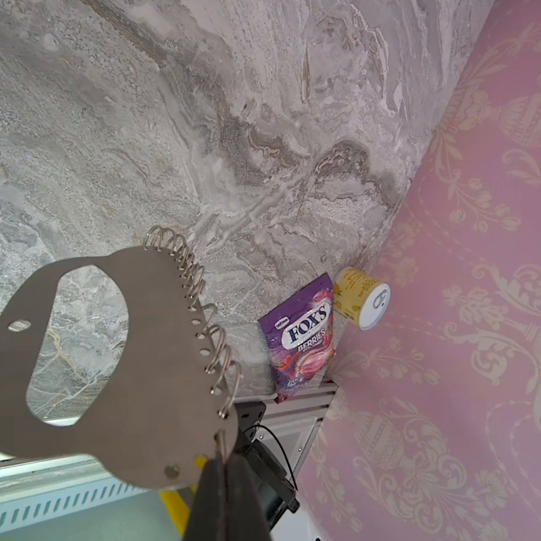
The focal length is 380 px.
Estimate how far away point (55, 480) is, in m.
0.416
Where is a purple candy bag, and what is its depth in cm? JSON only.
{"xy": [298, 326], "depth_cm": 55.2}
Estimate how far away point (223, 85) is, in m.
0.364
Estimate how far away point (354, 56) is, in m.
0.453
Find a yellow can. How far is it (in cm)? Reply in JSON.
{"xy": [362, 295], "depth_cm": 56.7}
